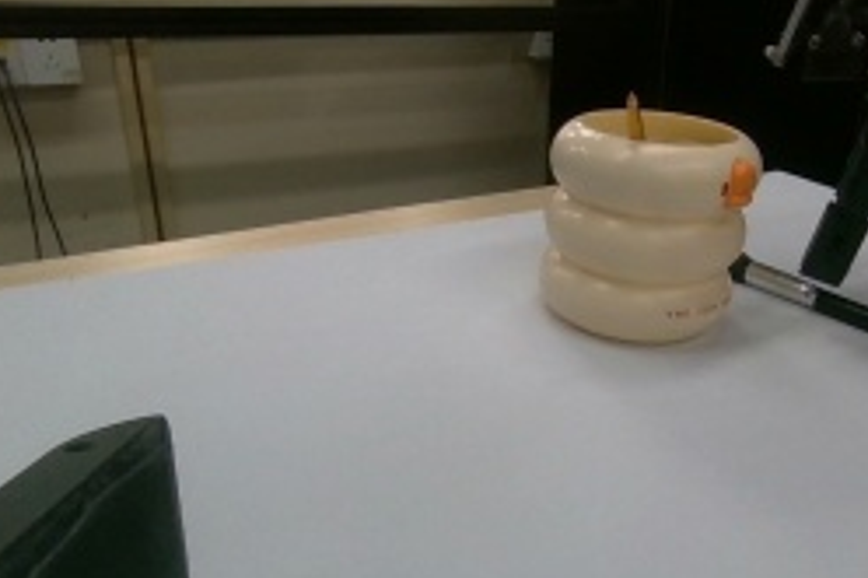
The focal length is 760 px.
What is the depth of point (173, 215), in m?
1.538
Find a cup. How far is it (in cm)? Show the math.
Location: (649, 225)
Endpoints: (552, 203), (740, 247)
Apparent span = sqrt((740 - 552)^2 + (247 - 203)^2) = 193 px
Physical span ≈ 9.4 cm
Depth = focal length * physical span / apparent span = 760 * 9.4 / 193 = 37.0 cm
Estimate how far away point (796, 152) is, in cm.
124.8
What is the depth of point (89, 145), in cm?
137.5
